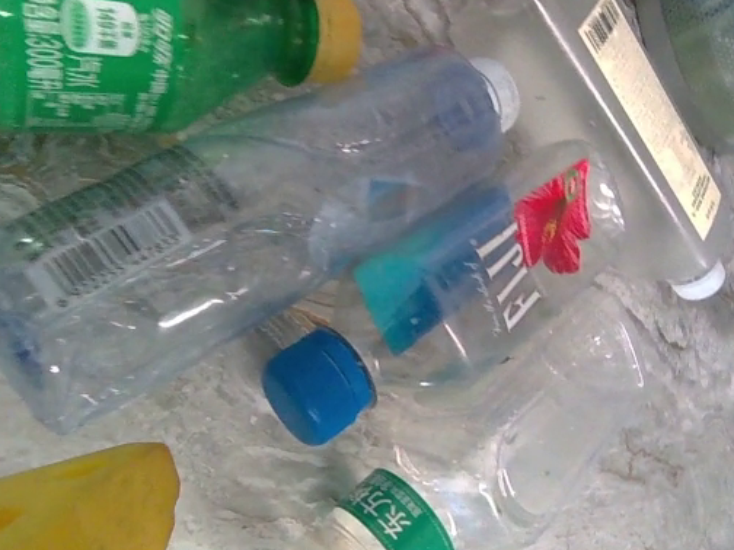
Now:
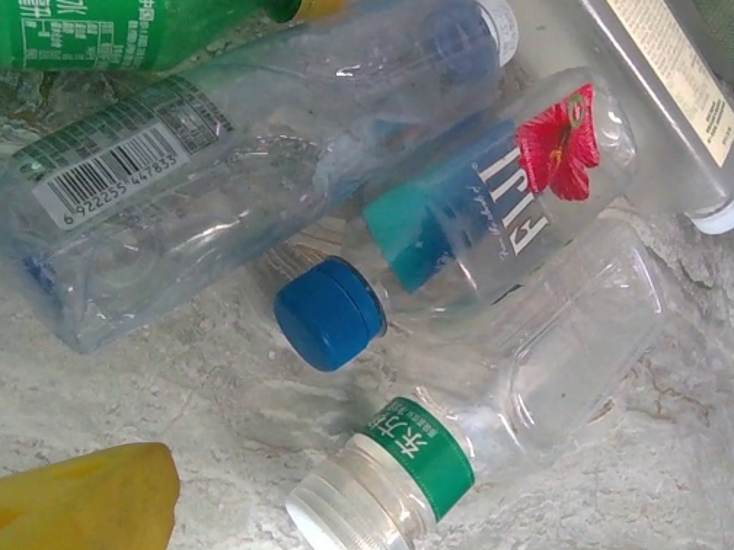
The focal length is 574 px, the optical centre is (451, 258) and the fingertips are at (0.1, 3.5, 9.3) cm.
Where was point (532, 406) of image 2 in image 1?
[516, 484]
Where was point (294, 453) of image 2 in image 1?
[270, 522]
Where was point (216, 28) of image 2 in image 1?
[225, 93]
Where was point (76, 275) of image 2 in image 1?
[64, 357]
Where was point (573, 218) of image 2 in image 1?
[563, 290]
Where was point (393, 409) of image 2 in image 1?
[377, 483]
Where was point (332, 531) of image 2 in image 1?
out of view
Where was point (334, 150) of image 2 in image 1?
[337, 227]
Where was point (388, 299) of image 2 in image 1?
[378, 370]
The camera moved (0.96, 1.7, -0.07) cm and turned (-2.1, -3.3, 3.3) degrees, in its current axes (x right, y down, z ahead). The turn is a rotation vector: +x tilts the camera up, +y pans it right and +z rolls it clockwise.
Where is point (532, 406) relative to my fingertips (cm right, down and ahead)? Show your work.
In image 1: (516, 484)
Lens distortion: small
Without the rotation = (516, 484) rotated by (2.1, 3.3, -3.3) degrees = (561, 457)
Parallax in y = 457 - 406 = 51 px
Pixels from centre = 457 - 258 = 199 px
Depth = (focal length * move down - pixels from centre * move ahead) / parallax = (574 * 1.7 - 199 * (-0.07)) / 51 = (975.8 - (-13.93)) / 51 = 989.73 / 51 = 19.4 cm
Right of the camera = (x - centre x) * depth / focal length = (532 - 451) * 19.4 / 574 = 2.7 cm
Down from the camera = (y - centre y) * depth / focal length = (406 - 258) * 19.4 / 574 = 5.0 cm
From the fingertips = (right, down, depth) - fingertips = (2.7, 5.0, 19.4) - (0.1, 3.5, 9.3) = (2.6, 1.5, 10.1) cm
Is that point where the fingertips would close? no
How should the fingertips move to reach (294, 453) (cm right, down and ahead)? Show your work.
In image 1: (270, 522)
Lens distortion: small
Without the rotation = (270, 522) rotated by (2.1, 3.3, -3.3) degrees = (323, 502)
Parallax in y = 502 - 453 = 49 px
Pixels from centre = 502 - 258 = 244 px
Depth = (focal length * move down - pixels from centre * move ahead) / parallax = (574 * 1.7 - 244 * (-0.07)) / 49 = (975.8 - (-17.08)) / 49 = 992.88 / 49 = 20.3 cm
Right of the camera = (x - centre x) * depth / focal length = (294 - 451) * 20.3 / 574 = -5.6 cm
Down from the camera = (y - centre y) * depth / focal length = (453 - 258) * 20.3 / 574 = 6.9 cm
From the fingertips = (right, down, depth) - fingertips = (-5.6, 6.9, 20.3) - (0.1, 3.5, 9.3) = (-5.7, 3.4, 11.0) cm
Is that point where the fingertips would close? no
